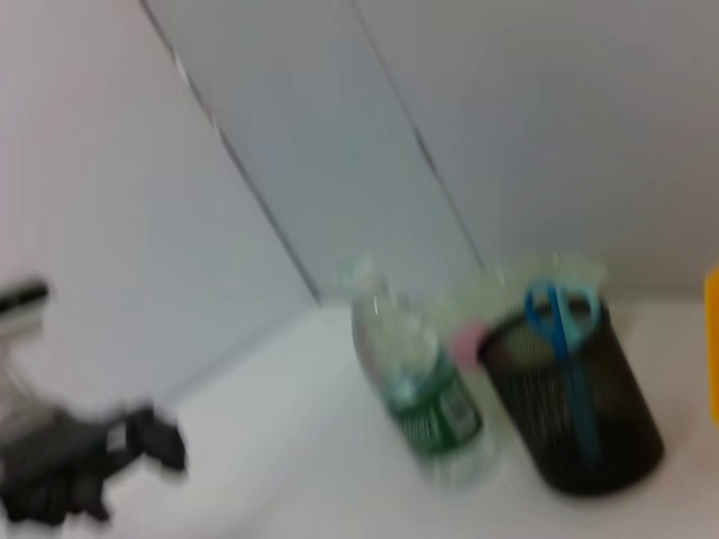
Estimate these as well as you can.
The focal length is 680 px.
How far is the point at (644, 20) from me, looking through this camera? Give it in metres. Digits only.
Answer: 0.464
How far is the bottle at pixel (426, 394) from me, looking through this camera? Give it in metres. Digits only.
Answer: 0.454
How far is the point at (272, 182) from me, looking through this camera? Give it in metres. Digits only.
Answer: 0.966
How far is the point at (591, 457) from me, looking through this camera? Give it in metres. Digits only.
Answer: 0.398
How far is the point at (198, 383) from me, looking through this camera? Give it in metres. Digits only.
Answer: 0.964
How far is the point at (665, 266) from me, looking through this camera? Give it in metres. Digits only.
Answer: 0.566
